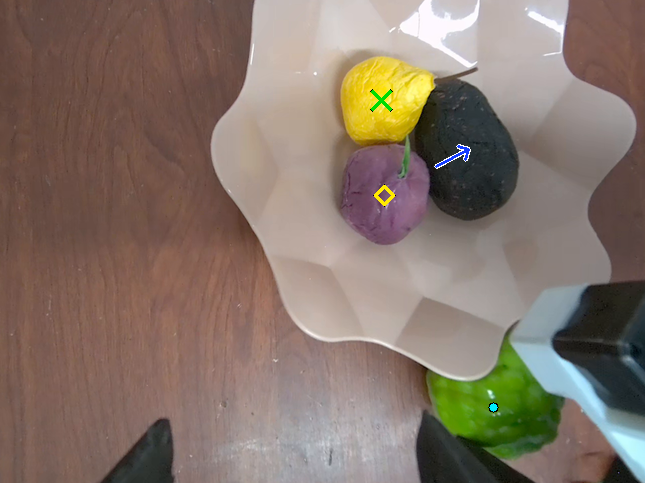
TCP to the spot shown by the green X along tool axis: 16.2 cm
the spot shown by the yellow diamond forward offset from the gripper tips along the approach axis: 12.9 cm
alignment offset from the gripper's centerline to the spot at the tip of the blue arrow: right 10.8 cm, up 3.8 cm
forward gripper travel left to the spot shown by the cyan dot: 6.6 cm
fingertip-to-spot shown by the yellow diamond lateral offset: right 5.3 cm
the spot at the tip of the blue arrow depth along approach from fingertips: 14.7 cm
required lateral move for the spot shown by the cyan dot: right
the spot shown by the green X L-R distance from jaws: right 5.5 cm
